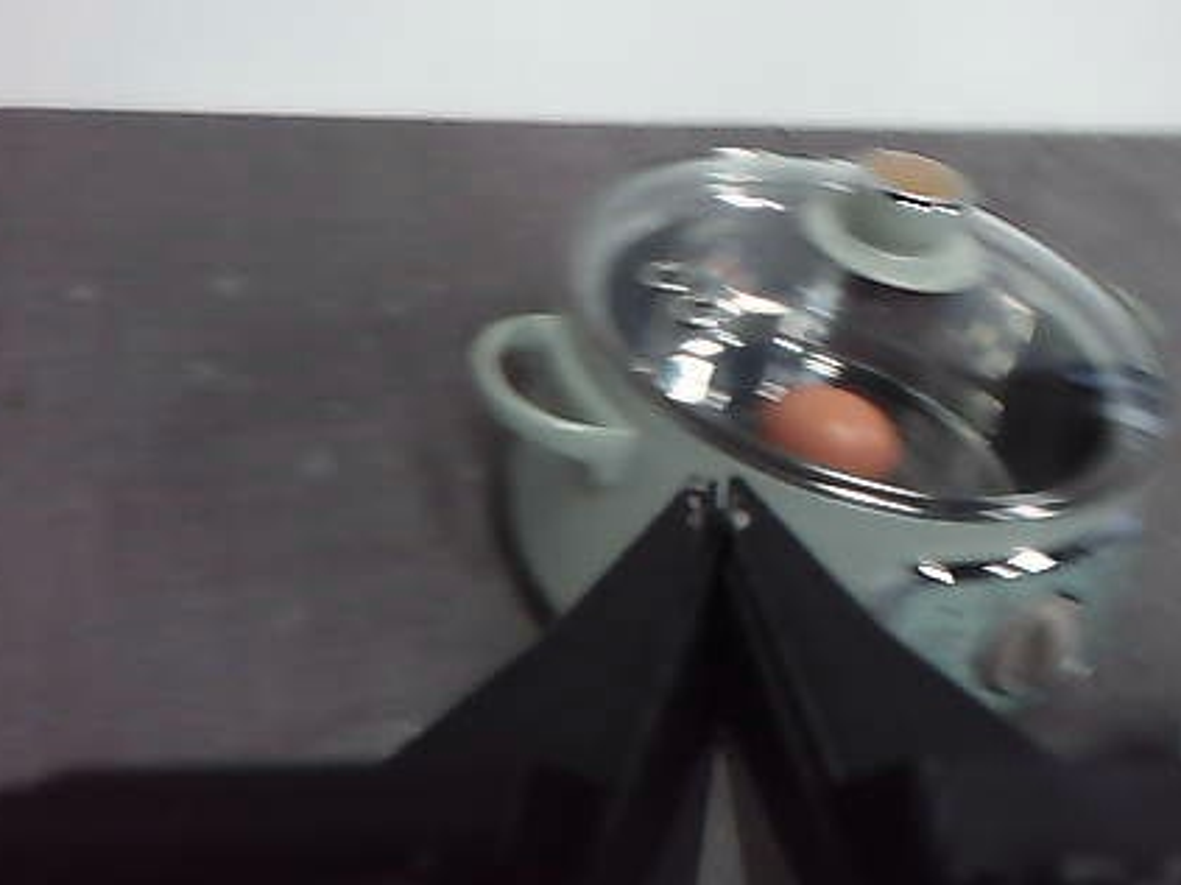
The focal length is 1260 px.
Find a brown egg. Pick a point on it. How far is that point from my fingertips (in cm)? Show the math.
Where the fingertips would meet: at (714, 519), depth ≈ 13.3 cm
Brown egg: at (836, 428), depth ≈ 51.3 cm
Forward = object depth − fingertip depth = 51.3 − 13.3 = 38.0 cm
Right of the fingertips ≈ 4.9 cm
Down from the fingertips ≈ 4.0 cm
Total distance = √(forward² + right² + down²) = √(38.0² + 4.9² + 4.0²) = 38.5 cm
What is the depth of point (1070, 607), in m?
0.426
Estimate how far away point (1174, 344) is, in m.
0.808
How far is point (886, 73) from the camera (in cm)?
100.8
